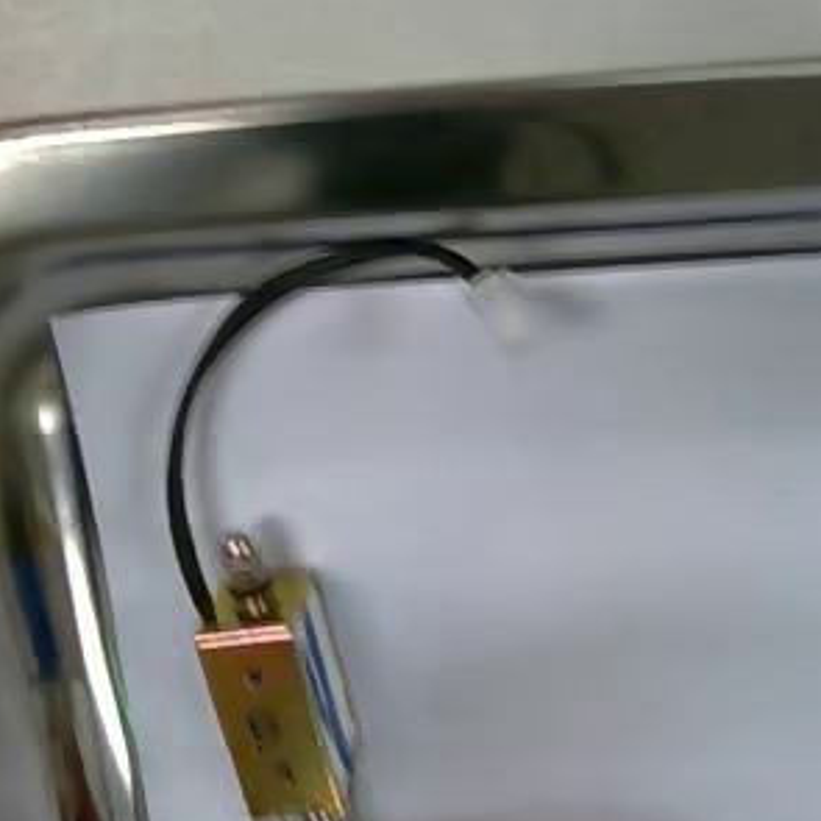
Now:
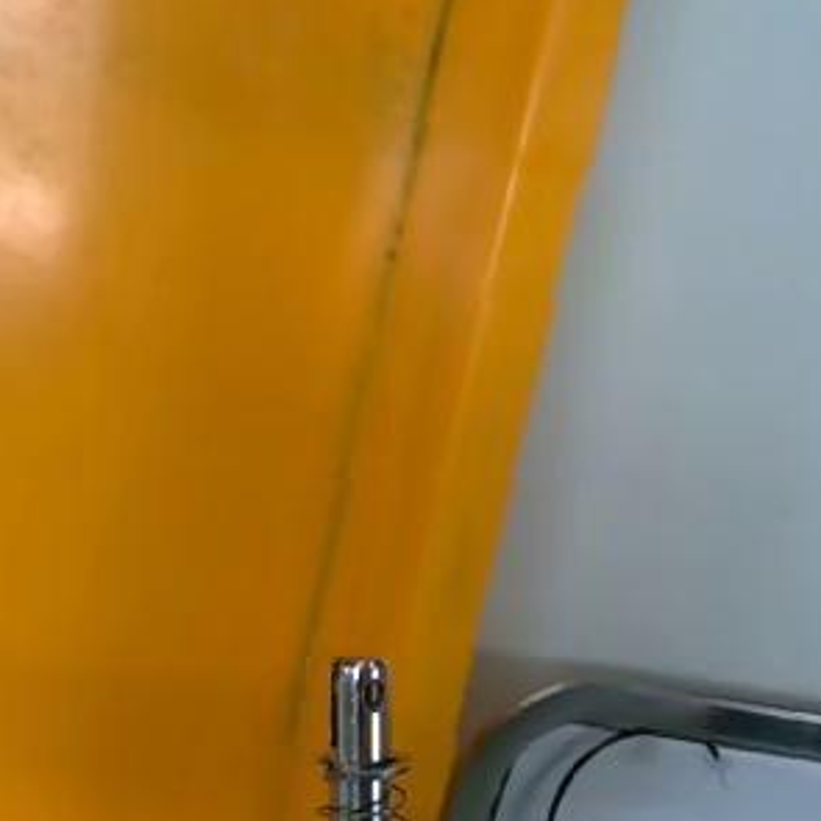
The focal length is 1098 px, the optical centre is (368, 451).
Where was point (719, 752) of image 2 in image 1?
[540, 287]
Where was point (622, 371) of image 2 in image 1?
out of view
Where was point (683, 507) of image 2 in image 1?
out of view
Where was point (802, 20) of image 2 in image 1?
out of view
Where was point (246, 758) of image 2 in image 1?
out of view
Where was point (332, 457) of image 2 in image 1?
out of view
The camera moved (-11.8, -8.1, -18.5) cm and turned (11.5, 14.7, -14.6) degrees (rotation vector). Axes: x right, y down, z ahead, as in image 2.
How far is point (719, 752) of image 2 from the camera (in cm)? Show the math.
Same point in image 1: (540, 287)
Lens distortion: small
With the camera's turn undone = (540, 287) rotated by (-11.5, -14.7, 14.6) degrees = (266, 520)
Shift in x = 266 - 719 = -453 px
Pixels from centre = 266 - 368 = -102 px
Depth = (focal length · move right - pixels from centre · move ahead) / shift = (1098 · (-11.8) - (-102) · (-18.5)) / (-453) = (-12956.4 - 1887) / (-453) = -14843.4 / (-453) = 32.8 cm
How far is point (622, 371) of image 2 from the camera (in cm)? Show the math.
Same point in image 1: out of view, so can't triangulate
Depth by eye ≈ 29.9 cm
